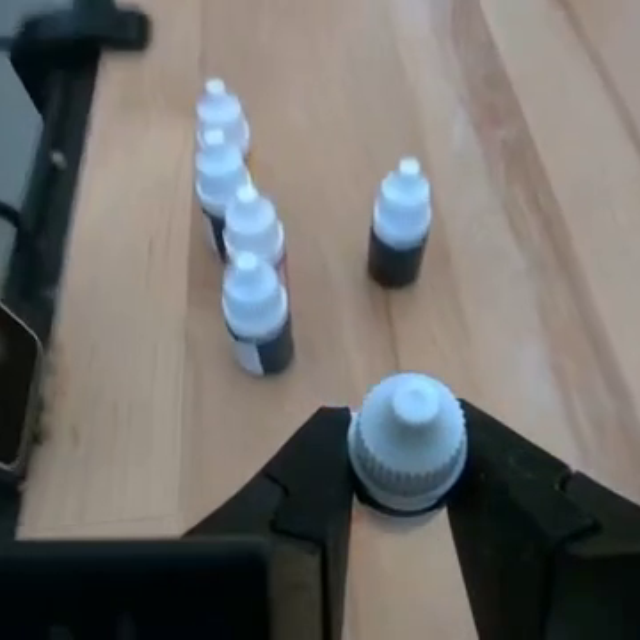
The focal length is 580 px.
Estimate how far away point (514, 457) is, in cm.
8.0
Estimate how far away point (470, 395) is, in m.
0.18
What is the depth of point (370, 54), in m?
0.27
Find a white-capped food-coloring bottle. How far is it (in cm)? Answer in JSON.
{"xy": [408, 441], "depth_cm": 8.1}
